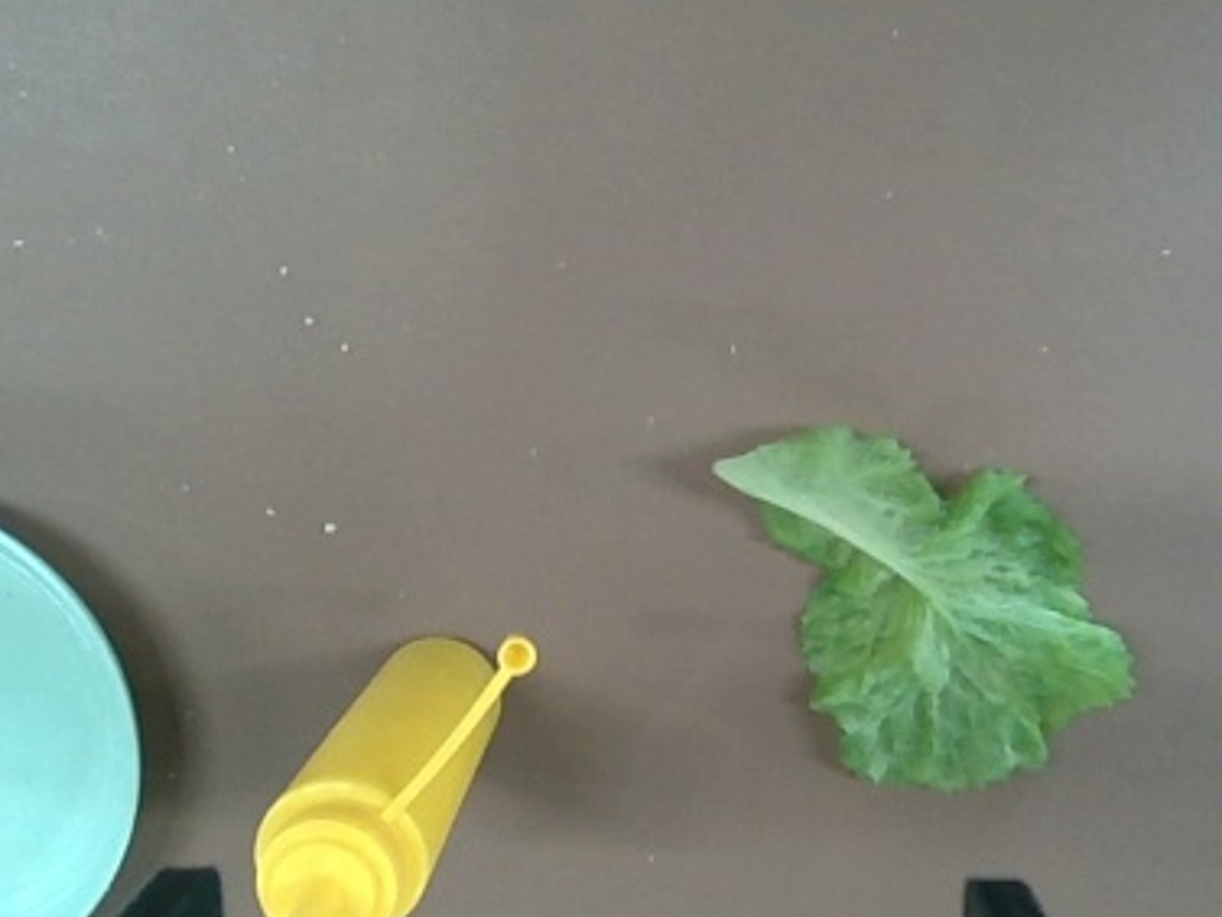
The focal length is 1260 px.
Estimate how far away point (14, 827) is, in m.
0.481
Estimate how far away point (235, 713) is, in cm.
48.0
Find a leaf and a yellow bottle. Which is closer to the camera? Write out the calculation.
Leaf: pixel (957, 645), depth: about 45.6 cm
Yellow bottle: pixel (349, 840), depth: about 33.0 cm
Depths: 33.0 < 45.6
Closer: yellow bottle
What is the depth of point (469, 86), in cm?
44.5
